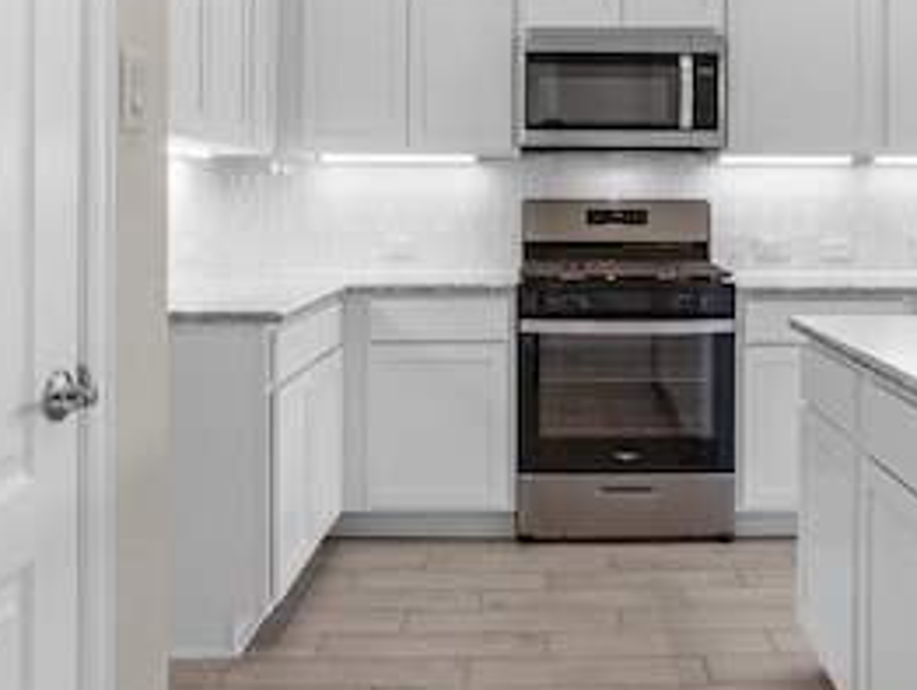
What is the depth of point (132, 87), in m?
1.713
